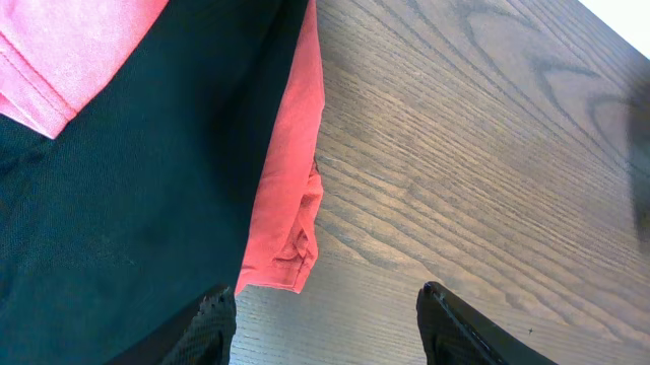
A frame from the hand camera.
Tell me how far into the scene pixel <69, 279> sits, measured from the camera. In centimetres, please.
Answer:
18.7
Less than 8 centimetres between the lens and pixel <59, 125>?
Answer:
Nope.
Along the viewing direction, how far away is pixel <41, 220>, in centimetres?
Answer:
17.9
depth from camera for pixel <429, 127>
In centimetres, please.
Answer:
29.9
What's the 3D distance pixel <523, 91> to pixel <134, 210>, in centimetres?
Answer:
36.7
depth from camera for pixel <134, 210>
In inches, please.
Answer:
7.6
